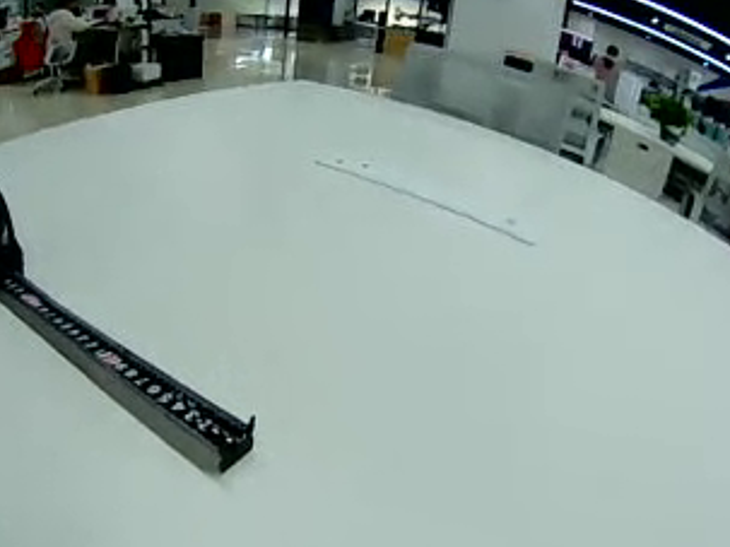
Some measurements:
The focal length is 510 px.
Of the two, the blade at column 128, row 379 and the spot at column 27, row 454, the farther is the blade at column 128, row 379.
The camera's distance to the spot at column 302, row 374 comes out to 0.308 meters.
Between the spot at column 326, row 232 and the spot at column 649, row 112, the nearer to the camera turns out to be the spot at column 326, row 232.
The camera sees the spot at column 280, row 540 at a depth of 0.207 meters.
The z-distance from the camera to the spot at column 557, row 430 is 0.314 meters.
The camera is separated from the spot at column 340, row 386 by 0.305 meters.
